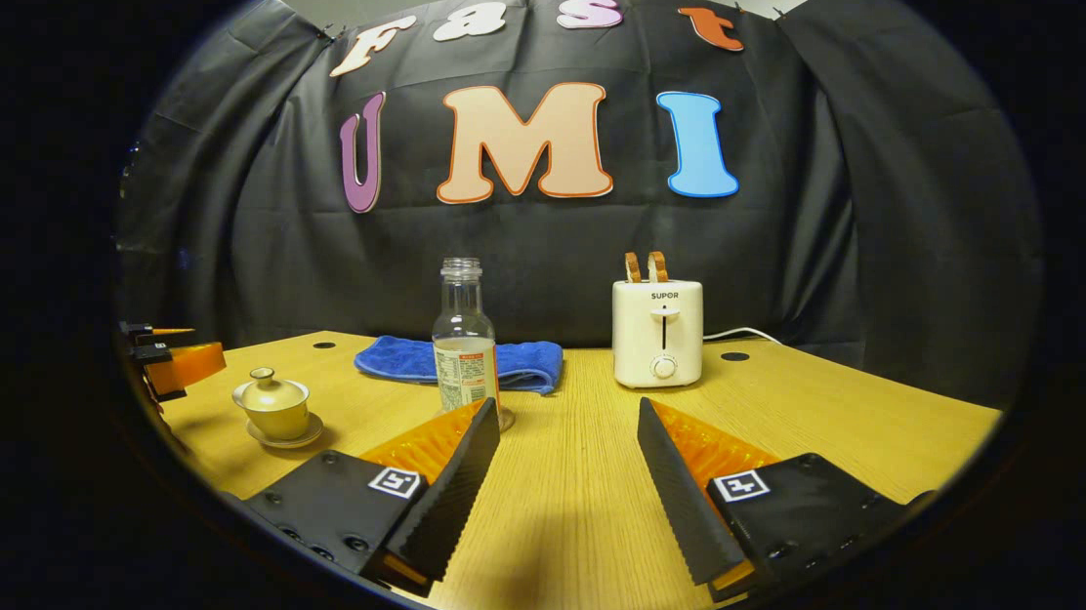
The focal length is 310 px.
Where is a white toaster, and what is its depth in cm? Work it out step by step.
Location: (658, 306)
Edges: (612, 334), (702, 334)
Size in the image = 702 − 612 = 90 px
Real size ≈ 12.4 cm
Depth = focal length × real size ÷ size in the image = 310 × 12.4 ÷ 90 = 42.7 cm
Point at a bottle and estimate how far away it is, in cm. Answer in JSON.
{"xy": [463, 333], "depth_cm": 26.3}
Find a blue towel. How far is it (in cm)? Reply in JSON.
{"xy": [397, 357], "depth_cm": 46.4}
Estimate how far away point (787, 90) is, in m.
0.575
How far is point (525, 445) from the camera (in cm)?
26.5
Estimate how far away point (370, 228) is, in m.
0.647
